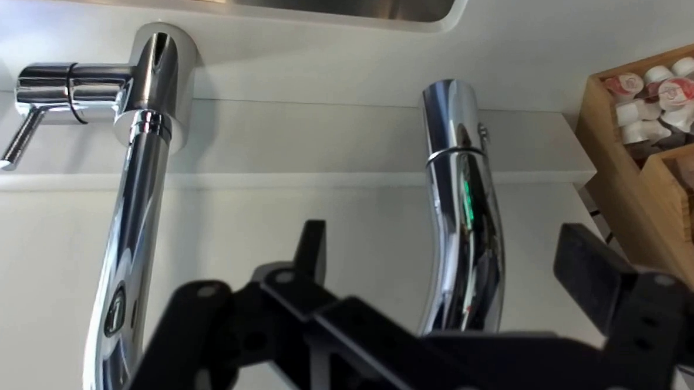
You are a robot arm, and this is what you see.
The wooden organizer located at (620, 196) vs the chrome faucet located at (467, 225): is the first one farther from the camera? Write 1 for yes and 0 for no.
1
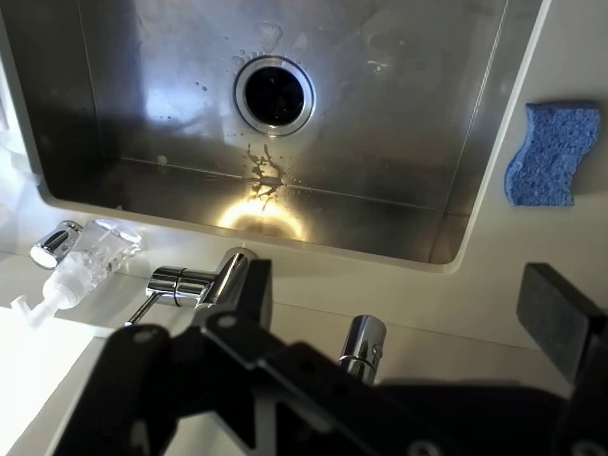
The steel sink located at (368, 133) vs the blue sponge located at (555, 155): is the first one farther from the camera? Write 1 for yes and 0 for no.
1
